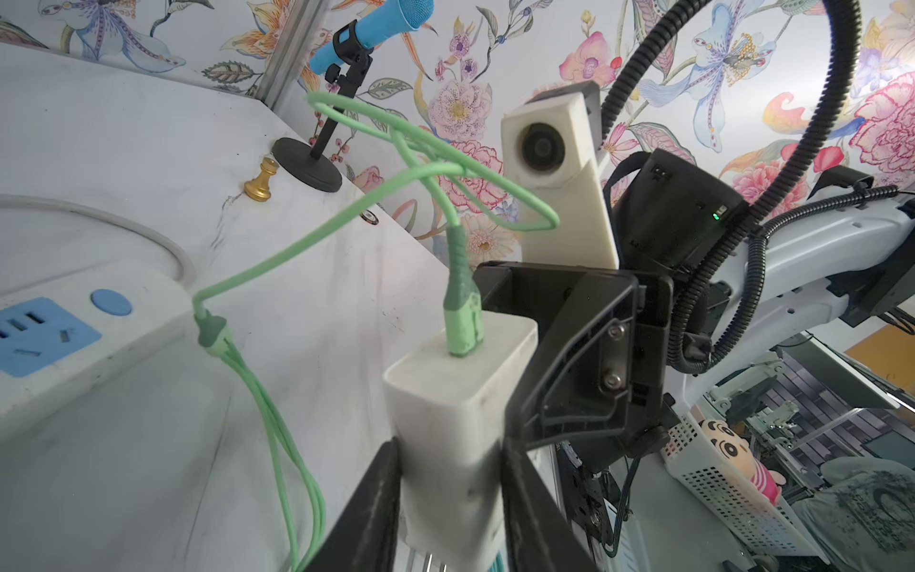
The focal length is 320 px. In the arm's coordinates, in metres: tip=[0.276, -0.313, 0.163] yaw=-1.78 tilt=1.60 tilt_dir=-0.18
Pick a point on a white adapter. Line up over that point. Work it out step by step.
White adapter: at (444, 396)
Spot straight below the gripper: (453, 460)
Gap right in the picture ≈ -0.019 m
Gap up in the picture ≈ -0.006 m, after correcting for the viewing angle (in raw pixels, the point is above the landing spot)
Picture right, in the arm's axes = (cos(yaw), sin(yaw)) = (cos(-1.78), sin(-1.78)) = (-0.208, -0.978)
Picture up, in the arm's axes = (-sin(yaw), cos(yaw)) = (0.978, -0.208)
Move = gap right × picture right + gap up × picture up = -0.019 × (-0.208, -0.978) + (-0.006) × (0.978, -0.208) = (-0.002, 0.020) m
New position = tip + move = (0.276, -0.313) + (-0.002, 0.020) = (0.274, -0.293) m
Distance to move = √((-0.002)² + 0.020²) = 0.02010 m
Lined up to begin with (within 0.02 m)? 0.02010 ≥ 0.02, so no
